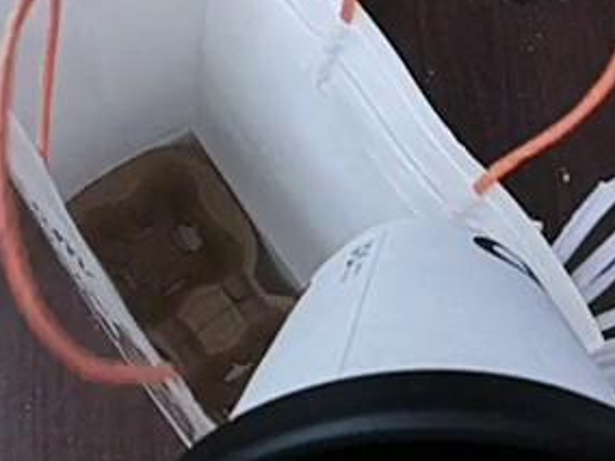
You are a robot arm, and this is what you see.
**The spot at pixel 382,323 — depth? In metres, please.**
0.110 metres or so.

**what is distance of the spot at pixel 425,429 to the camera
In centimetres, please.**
Roughly 7.3 centimetres from the viewpoint.

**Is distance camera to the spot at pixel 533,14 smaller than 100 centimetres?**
Yes.

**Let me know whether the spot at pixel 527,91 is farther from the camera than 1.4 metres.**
No.

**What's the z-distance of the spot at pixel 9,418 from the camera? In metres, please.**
The depth is 0.421 metres.

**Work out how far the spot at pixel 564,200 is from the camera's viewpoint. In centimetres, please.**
It's about 57.6 centimetres away.

